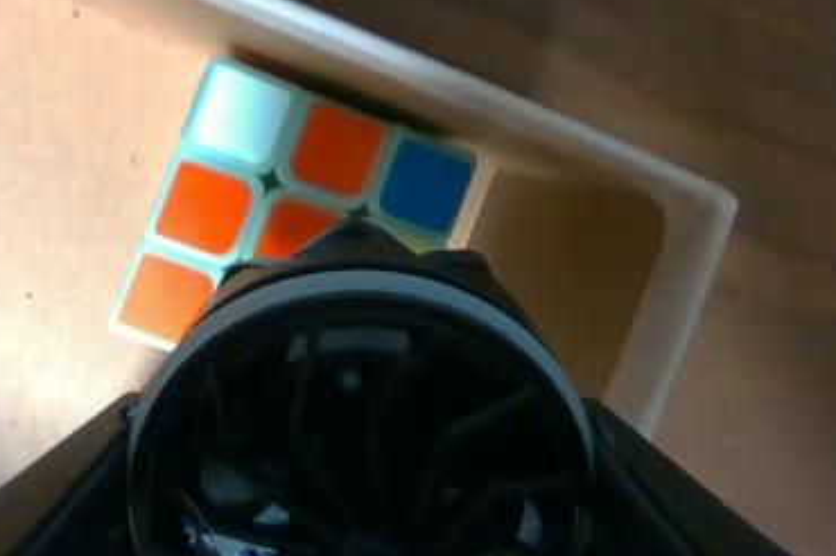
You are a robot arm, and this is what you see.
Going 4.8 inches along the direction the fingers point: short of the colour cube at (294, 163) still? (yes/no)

no

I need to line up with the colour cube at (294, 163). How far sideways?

1.2 centimetres left to line up with the colour cube at (294, 163).

